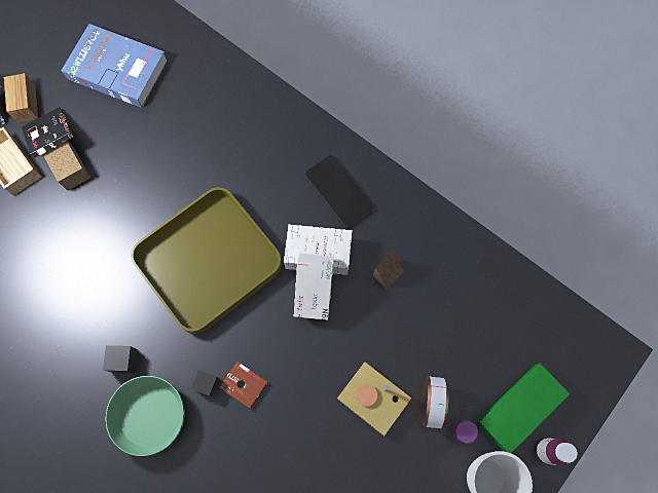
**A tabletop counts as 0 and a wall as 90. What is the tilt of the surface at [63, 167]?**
0°

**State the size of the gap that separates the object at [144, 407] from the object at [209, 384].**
21 mm

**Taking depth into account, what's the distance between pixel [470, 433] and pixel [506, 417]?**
71 mm

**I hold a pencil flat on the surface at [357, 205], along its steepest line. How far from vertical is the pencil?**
90°

